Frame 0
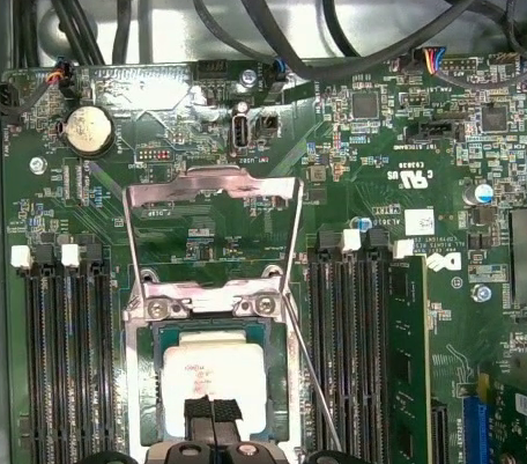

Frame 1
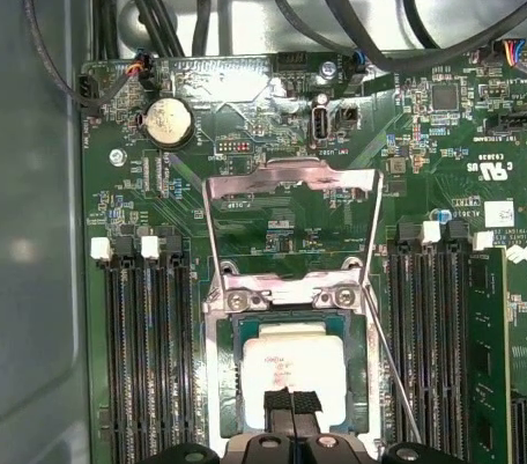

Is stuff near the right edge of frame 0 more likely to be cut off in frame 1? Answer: Yes
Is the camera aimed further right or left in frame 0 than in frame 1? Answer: Right
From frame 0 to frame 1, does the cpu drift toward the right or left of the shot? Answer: Right
